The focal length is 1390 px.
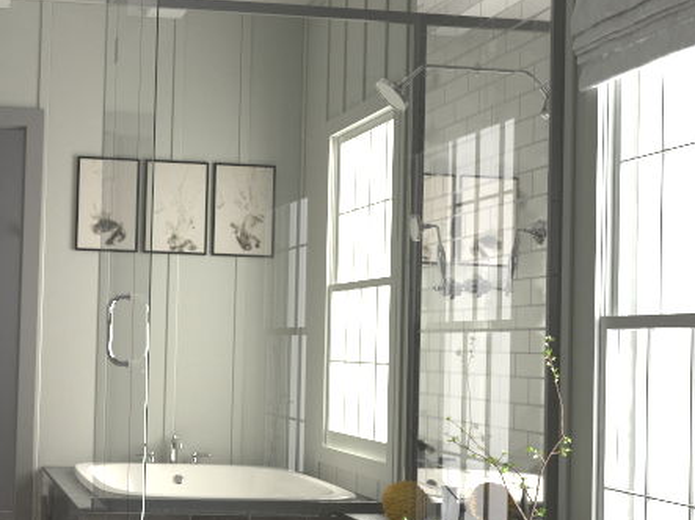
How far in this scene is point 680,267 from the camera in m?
3.64

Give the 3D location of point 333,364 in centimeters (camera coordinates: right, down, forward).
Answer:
(-4, 30, 399)

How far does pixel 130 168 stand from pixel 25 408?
2567 millimetres

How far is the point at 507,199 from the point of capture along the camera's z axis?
417 cm

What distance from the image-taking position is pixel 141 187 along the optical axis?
4059 millimetres

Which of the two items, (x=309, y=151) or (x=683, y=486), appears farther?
(x=309, y=151)

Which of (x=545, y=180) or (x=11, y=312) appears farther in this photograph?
(x=11, y=312)

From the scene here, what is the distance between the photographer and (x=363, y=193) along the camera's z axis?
405cm

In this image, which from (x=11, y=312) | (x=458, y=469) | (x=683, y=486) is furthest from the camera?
(x=11, y=312)

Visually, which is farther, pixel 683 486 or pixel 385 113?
pixel 385 113

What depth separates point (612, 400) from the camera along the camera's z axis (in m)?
3.86

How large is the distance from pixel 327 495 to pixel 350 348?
424 millimetres

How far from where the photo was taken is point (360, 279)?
4.03 m

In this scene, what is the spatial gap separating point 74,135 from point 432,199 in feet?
9.96

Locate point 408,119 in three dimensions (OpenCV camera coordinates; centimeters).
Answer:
(17, -41, 410)

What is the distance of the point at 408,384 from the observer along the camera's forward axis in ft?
13.3

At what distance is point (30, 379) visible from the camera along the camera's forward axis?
6.52 m

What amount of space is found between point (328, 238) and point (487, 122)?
0.59m

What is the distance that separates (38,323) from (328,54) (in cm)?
303

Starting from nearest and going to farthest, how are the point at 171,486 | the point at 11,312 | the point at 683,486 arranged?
1. the point at 683,486
2. the point at 171,486
3. the point at 11,312

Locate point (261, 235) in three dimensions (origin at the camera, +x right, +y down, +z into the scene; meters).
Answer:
(-0.25, -0.07, 3.95)

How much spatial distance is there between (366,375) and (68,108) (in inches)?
125

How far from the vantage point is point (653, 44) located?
3644mm
